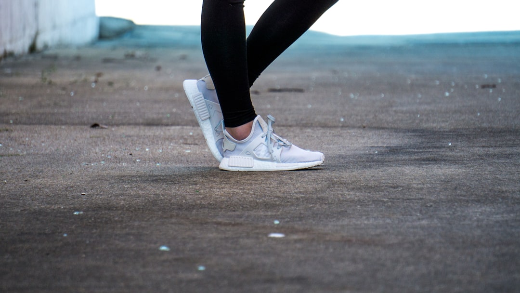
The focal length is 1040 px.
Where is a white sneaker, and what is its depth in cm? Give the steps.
Location: (265, 151)
Edge pixels: (222, 147), (323, 156)
Size in pixels = sqrt((323 - 222)^2 + (156 - 147)^2) = 101 px
Real size: about 26.4 cm
Depth = focal length * real size / size in pixels = 1040 * 26.4 / 101 = 271.8 cm
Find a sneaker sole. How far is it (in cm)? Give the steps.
Location: (264, 165)
Edge pixels: (218, 166), (322, 163)
Size in pixels = sqrt((322 - 218)^2 + (166 - 163)^2) = 104 px
Real size: about 27.1 cm
Depth = focal length * real size / size in pixels = 1040 * 27.1 / 104 = 271.0 cm
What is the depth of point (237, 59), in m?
2.636
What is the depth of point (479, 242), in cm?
205.1
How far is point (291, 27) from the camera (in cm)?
271.3
